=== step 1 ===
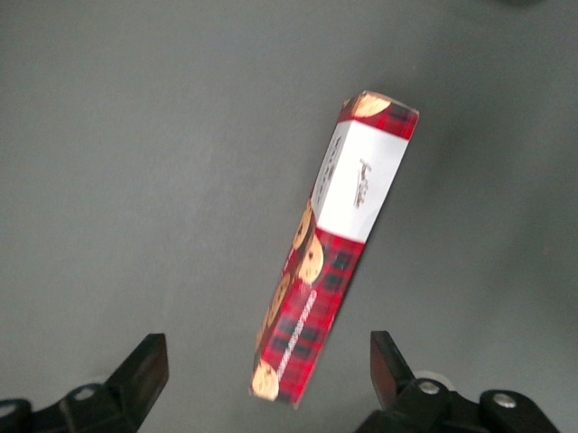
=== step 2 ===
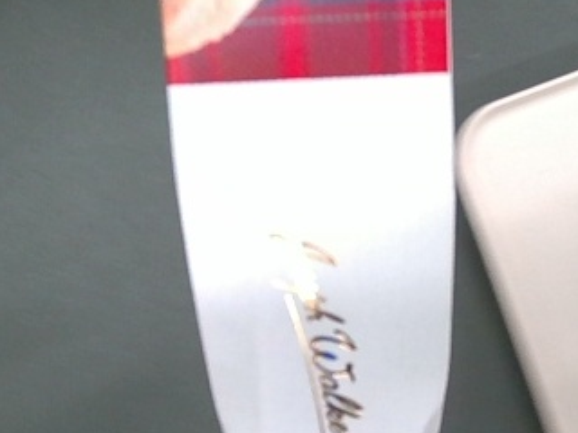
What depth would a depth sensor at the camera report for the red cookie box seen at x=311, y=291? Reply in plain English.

Close to 9.6 cm.

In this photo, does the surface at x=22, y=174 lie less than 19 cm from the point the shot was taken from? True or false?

false

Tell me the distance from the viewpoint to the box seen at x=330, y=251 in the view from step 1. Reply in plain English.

23.3 cm from the camera.

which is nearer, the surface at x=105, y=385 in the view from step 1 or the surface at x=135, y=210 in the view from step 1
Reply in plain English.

I'd say the surface at x=105, y=385 in the view from step 1.

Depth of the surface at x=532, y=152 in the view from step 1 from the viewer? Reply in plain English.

Estimated at 30.4 cm.

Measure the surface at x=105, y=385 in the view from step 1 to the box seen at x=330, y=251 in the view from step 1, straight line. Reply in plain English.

It comes to 15.1 cm.

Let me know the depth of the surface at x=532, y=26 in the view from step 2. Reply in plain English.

Roughly 38.0 cm.

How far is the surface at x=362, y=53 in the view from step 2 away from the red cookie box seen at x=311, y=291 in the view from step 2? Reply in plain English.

3.2 cm

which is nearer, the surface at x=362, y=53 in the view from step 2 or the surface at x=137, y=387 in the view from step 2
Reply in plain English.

The surface at x=362, y=53 in the view from step 2, I think.

